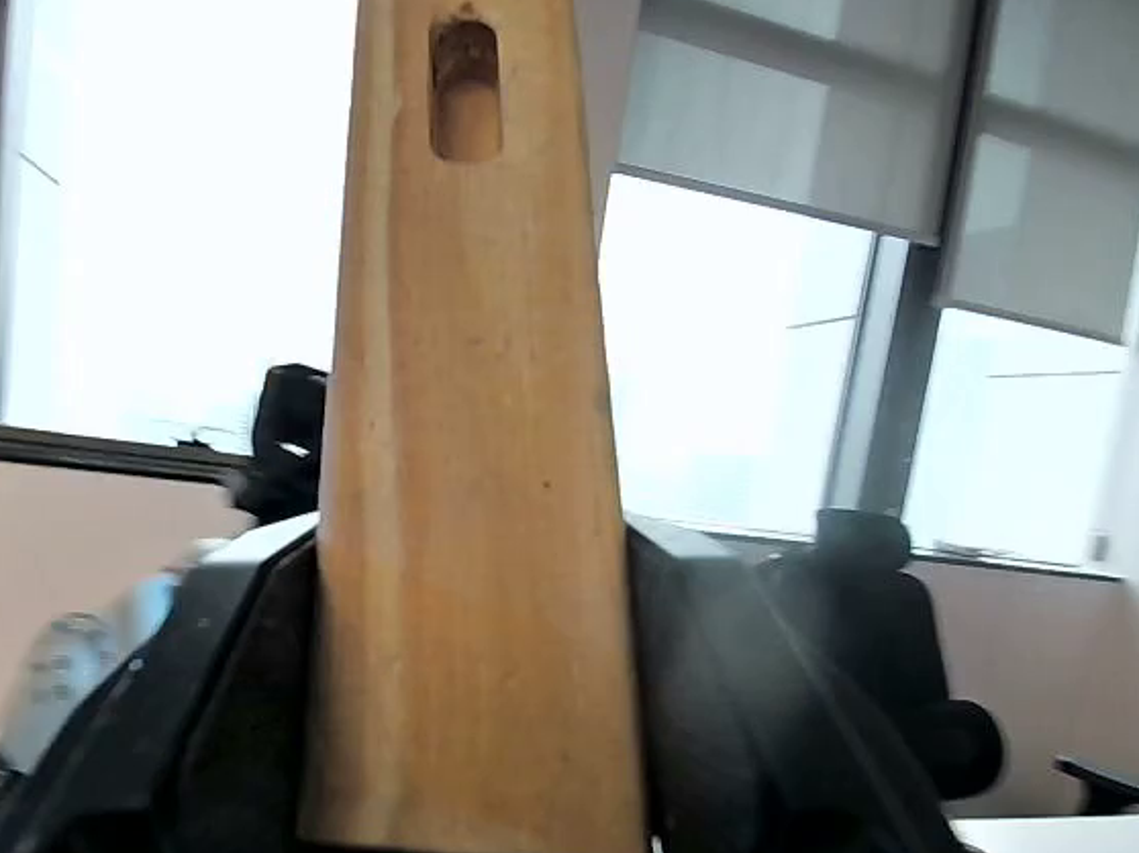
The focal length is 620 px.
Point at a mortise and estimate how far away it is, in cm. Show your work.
Location: (464, 45)
Endpoints: (431, 89), (499, 89)
Size in the image = 499 - 431 = 68 px
True size ≈ 1.1 cm
Depth = focal length * true size / size in the image = 620 * 1.1 / 68 = 10.0 cm
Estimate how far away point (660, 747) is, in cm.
7.1
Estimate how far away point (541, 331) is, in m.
0.09
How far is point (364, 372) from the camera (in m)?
0.09
